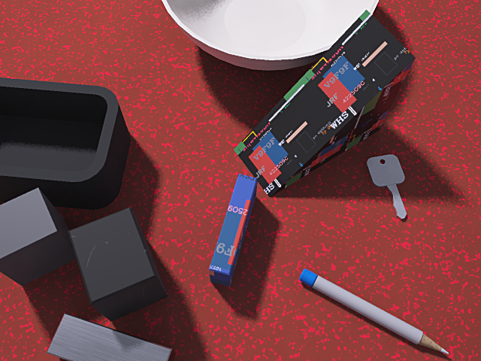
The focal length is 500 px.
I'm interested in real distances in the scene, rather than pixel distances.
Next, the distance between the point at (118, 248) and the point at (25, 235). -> 5.7 centimetres
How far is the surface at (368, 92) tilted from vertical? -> 50°
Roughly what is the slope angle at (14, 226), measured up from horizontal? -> 0°
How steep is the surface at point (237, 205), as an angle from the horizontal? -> 0°
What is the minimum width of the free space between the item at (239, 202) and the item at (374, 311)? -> 4.3 centimetres
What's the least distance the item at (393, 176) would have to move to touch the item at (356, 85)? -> 1.6 centimetres
